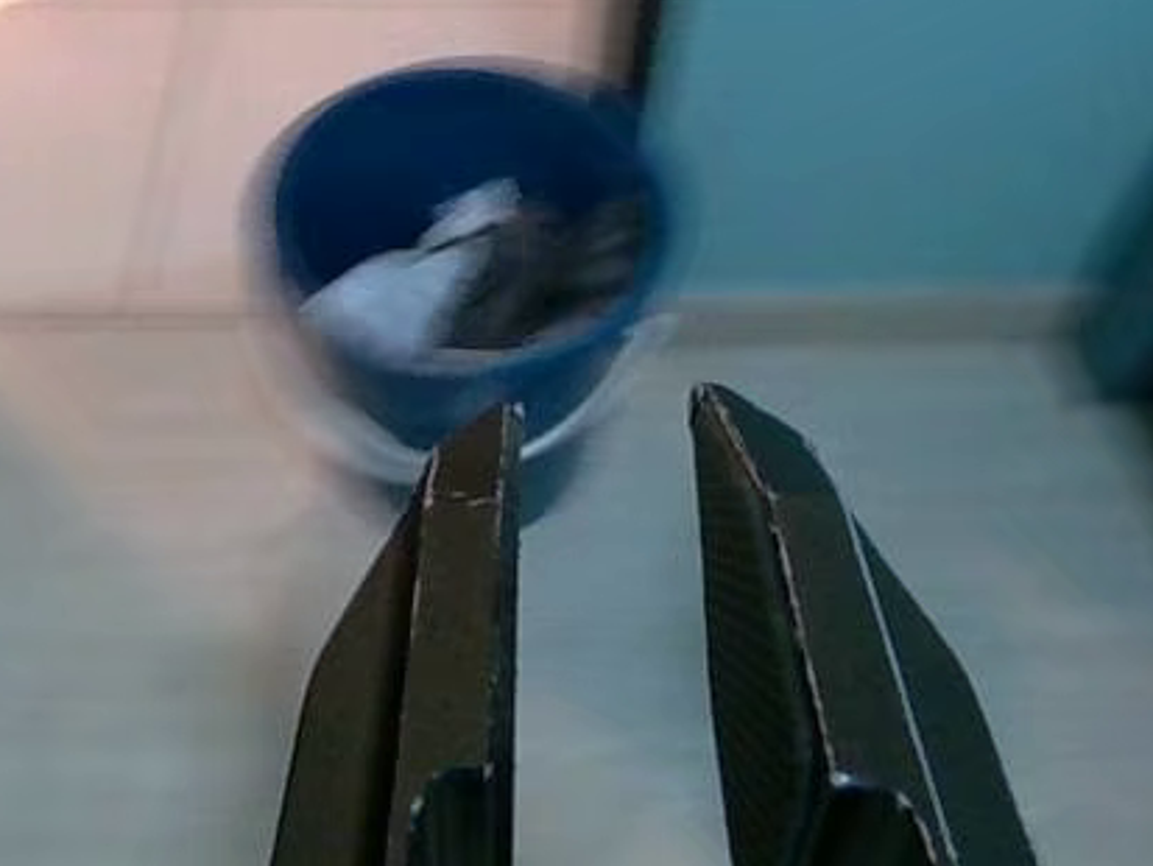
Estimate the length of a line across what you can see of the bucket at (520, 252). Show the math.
Real size: about 26.6 cm
Endpoints: (268, 288), (669, 231)
Apparent size = sqrt((669 - 268)^2 + (288 - 231)^2) = 405 px
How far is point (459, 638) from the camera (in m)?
0.077
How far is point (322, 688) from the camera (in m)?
0.078
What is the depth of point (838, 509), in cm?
8.4
